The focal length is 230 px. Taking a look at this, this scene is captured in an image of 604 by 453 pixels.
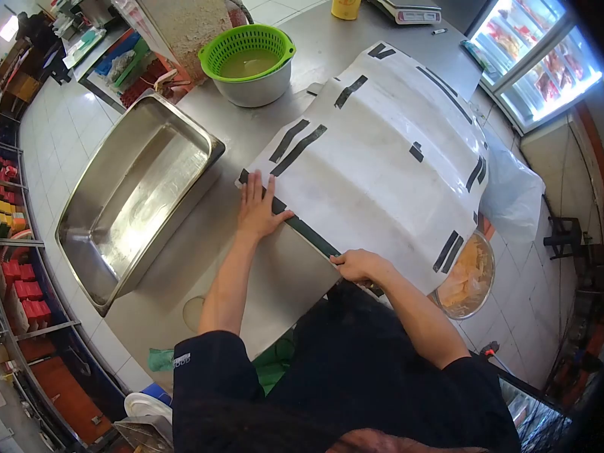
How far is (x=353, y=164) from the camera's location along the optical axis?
0.552 m

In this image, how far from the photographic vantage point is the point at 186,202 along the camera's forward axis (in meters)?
0.516

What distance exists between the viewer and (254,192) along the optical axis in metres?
0.534

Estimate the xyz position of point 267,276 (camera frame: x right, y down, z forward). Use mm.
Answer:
(-84, 126, 569)

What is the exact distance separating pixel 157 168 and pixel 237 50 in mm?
418

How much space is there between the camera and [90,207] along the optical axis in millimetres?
497

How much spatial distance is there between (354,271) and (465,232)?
0.385m

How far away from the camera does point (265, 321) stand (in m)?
0.563

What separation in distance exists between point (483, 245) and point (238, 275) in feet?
3.283

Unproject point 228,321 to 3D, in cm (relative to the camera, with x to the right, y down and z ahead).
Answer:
(-11.4, 15.1, 33.4)

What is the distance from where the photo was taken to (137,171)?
554 millimetres

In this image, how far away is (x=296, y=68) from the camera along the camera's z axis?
23.44 inches

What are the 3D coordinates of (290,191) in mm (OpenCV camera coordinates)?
(-28, -86, 574)

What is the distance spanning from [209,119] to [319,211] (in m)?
0.405

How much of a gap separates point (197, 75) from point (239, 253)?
1.901ft

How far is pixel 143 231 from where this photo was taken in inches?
21.55

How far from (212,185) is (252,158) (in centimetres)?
12.8

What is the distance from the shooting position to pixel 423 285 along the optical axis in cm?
54.5
